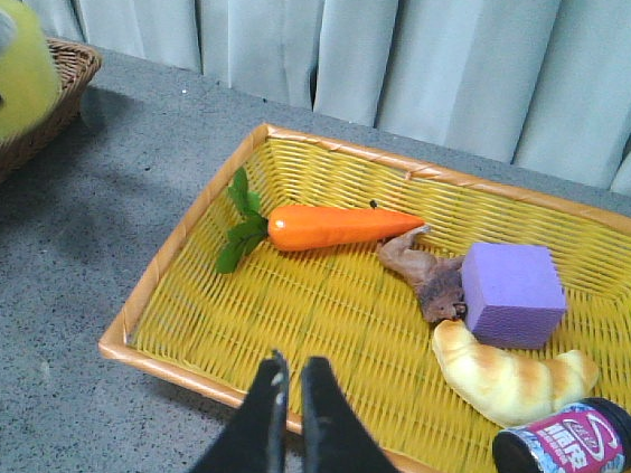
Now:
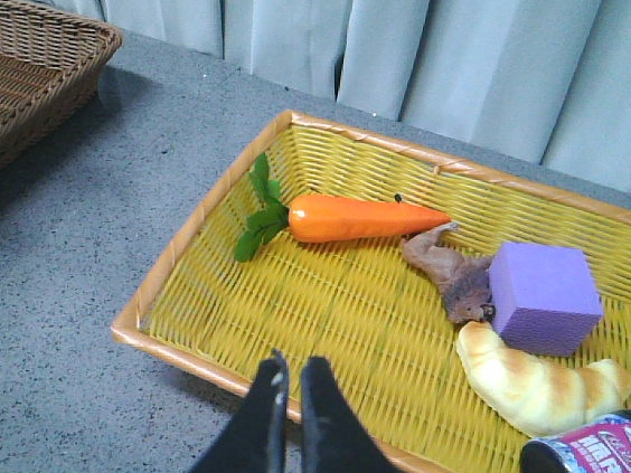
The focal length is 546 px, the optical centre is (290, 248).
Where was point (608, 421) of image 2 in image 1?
[572, 409]
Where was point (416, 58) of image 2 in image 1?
[387, 66]
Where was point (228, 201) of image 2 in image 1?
[209, 216]
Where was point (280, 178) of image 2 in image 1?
[259, 190]
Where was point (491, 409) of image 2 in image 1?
[466, 403]
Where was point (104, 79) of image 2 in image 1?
[86, 100]
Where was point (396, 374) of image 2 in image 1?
[375, 373]
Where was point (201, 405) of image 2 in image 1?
[190, 413]
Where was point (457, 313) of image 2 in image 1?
[431, 313]
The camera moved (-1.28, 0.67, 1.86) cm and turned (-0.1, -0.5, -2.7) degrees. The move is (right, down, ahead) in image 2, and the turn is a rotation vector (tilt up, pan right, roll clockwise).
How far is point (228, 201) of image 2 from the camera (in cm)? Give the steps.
In image 1: (209, 216)
Lens distortion: small
Corrected for the turn = (209, 216) rotated by (0.1, 0.5, 2.7) degrees = (215, 211)
Disparity in x = 215 - 228 = -13 px
Pixels from centre = 215 - 290 = -75 px
Depth = (focal length × move right - pixels from centre × move ahead) / disparity = (546 × (-1.28) - (-75) × 1.86) / (-13) = (-698.88 - (-139.5)) / (-13) = -559.38 / (-13) = 43.0 cm
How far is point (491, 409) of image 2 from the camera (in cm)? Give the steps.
In image 1: (466, 403)
Lens distortion: small
Corrected for the turn = (466, 403) rotated by (0.1, 0.5, 2.7) degrees = (464, 411)
Disparity in x = 464 - 491 = -27 px
Pixels from centre = 464 - 290 = 174 px
Depth = (focal length × move right - pixels from centre × move ahead) / disparity = (546 × (-1.28) - 174 × 1.86) / (-27) = (-698.88 - 323.64) / (-27) = -1022.52 / (-27) = 37.9 cm
